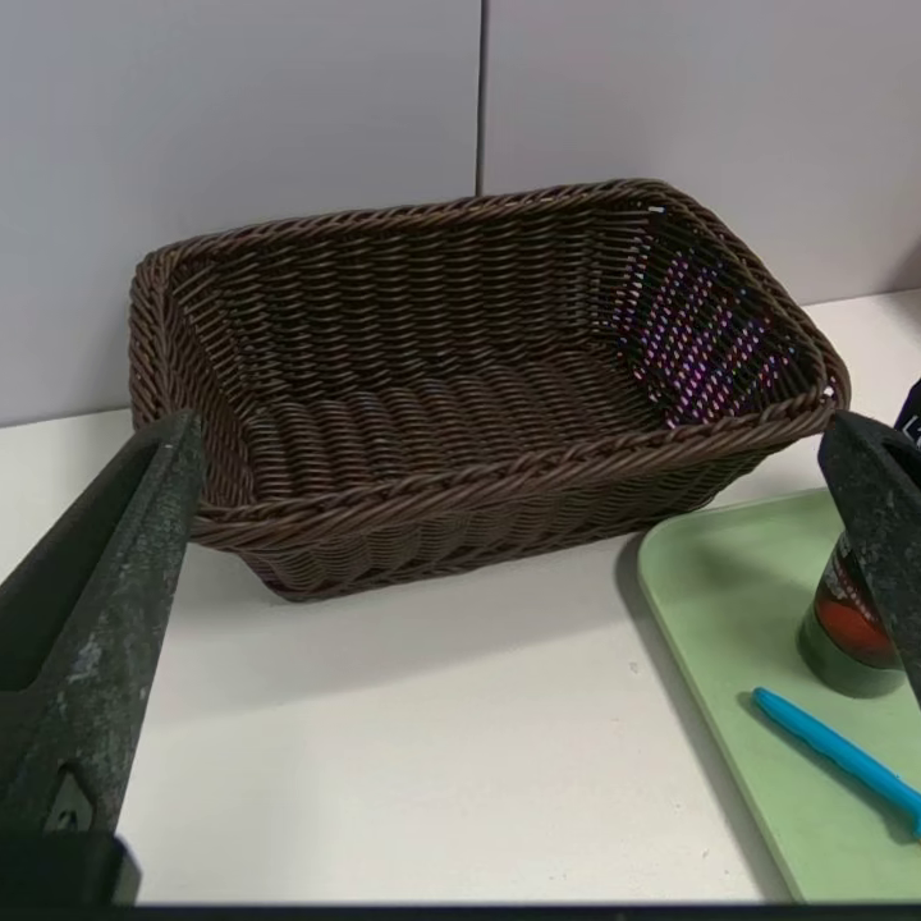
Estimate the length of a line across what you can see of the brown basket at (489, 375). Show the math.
Physical size ≈ 18.7 cm
Opposite edges: (453, 202), (520, 555)
Size in the image = √((520 - 453)² + (555 - 202)²) = 359 px
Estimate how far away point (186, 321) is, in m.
0.41
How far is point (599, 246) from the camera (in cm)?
46.7
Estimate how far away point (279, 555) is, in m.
0.31
